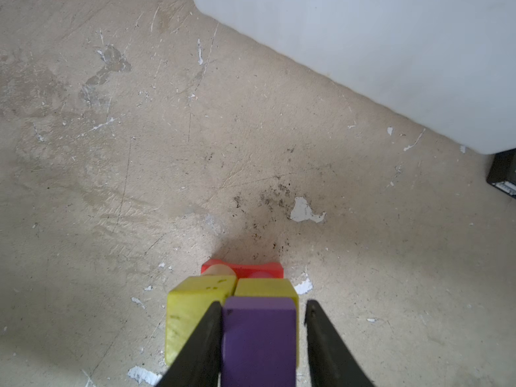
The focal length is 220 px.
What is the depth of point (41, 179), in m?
0.195
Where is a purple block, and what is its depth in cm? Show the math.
Position in the image: (258, 320)
Edges: (222, 341), (296, 343)
Size in the image = sqrt((296 - 222)^2 + (343 - 341)^2) = 74 px
Actual size ≈ 2.7 cm
Distance = focal length * actual size / size in the image = 220 * 2.7 / 74 = 8.0 cm
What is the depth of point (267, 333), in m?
0.083
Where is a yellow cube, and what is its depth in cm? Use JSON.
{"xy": [199, 291], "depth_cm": 10.2}
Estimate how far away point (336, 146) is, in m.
0.208
